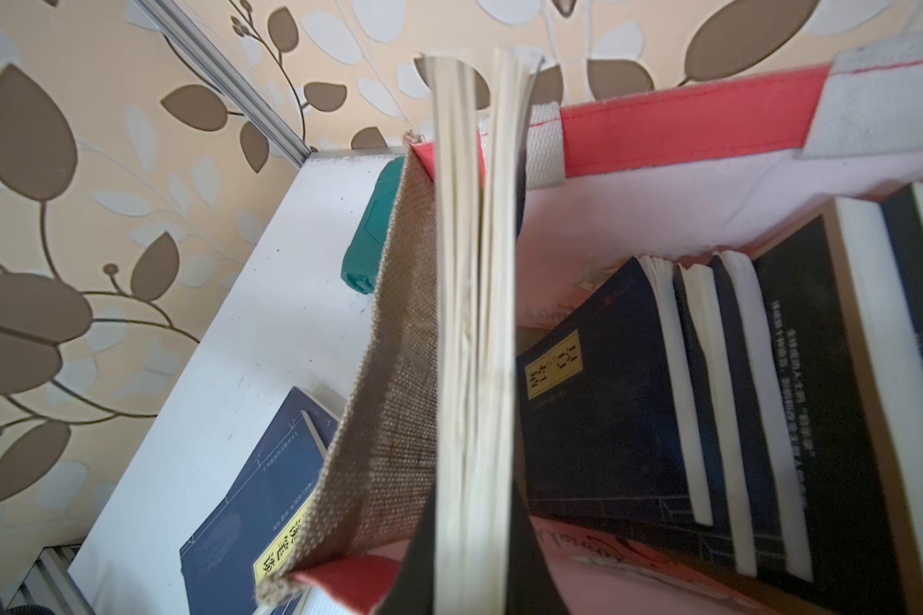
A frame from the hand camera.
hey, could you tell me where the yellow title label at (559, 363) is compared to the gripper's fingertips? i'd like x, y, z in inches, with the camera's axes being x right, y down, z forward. (2.9, 0.0, 7.2)
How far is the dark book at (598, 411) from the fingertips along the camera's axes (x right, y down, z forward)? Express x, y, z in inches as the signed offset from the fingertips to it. (3.4, 0.8, 5.3)
